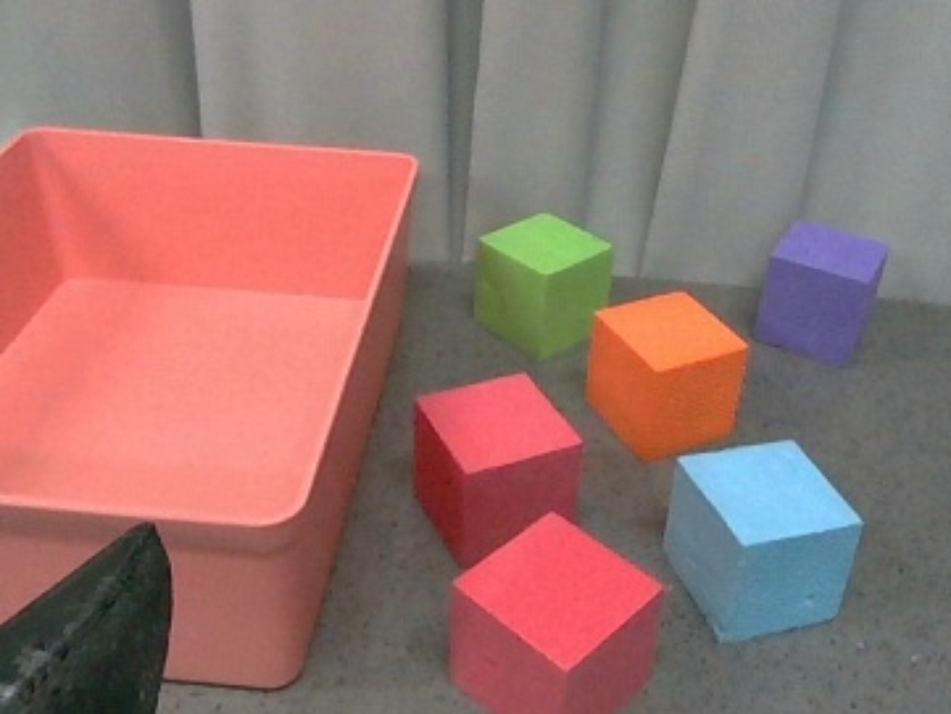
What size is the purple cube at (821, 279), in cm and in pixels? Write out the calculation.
Real size ≈ 7.8 cm
Edge pixels: (801, 352), (836, 231)
Apparent size = √((836 − 801)² + (352 − 231)²) = 126 px
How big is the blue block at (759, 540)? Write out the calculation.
Real size ≈ 8.8 cm
Edge pixels: (669, 554), (859, 525)
Apparent size = √((859 − 669)² + (554 − 525)²) = 192 px
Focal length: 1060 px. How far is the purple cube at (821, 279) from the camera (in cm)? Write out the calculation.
Distance from the camera = focal length × real size / apparent size = 1060 × 7.8 / 126 = 65.6 cm
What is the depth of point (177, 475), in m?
0.531
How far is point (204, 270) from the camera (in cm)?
67.6
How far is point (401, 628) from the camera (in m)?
0.457
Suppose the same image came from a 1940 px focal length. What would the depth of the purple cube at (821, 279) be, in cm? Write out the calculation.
Distance from the camera = focal length × real size / apparent size = 1940 × 7.8 / 126 = 120.1 cm
